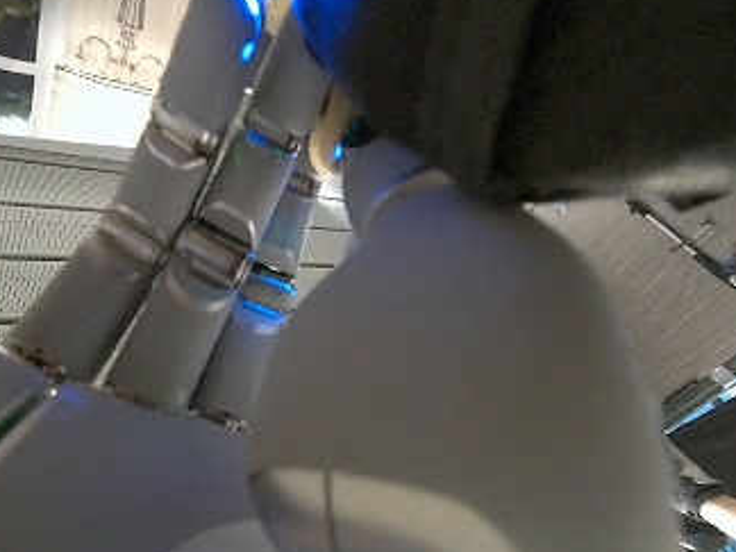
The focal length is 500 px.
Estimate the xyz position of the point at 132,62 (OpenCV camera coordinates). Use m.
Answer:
(-0.230, -0.192, 0.466)

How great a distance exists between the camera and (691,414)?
1.885 meters

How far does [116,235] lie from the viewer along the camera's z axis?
0.090m

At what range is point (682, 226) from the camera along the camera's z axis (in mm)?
1923

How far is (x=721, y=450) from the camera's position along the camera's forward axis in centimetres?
182.7

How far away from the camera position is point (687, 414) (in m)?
1.892

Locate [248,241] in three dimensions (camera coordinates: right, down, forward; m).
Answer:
(-0.025, -0.006, 0.101)

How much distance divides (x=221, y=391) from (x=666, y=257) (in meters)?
2.112

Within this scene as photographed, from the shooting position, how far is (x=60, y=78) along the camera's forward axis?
0.446 metres

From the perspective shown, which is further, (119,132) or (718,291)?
(718,291)

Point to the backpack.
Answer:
(662, 12)

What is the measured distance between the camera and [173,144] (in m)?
0.094

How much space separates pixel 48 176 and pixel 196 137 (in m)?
1.605

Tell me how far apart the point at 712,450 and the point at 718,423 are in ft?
0.284

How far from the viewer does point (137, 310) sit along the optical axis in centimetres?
9.1

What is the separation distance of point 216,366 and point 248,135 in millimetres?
45
